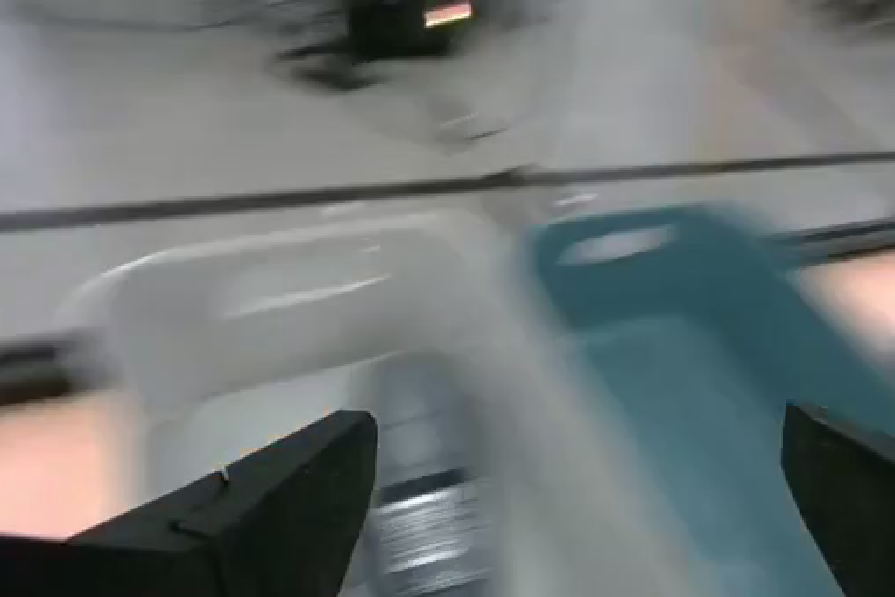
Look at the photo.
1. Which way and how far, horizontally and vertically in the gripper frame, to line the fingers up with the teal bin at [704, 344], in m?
It's 0.089 m right and 0.065 m down.
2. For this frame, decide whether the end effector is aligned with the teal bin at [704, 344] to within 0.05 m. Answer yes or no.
No.
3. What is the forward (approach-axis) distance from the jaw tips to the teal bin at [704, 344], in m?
Still 0.196 m.
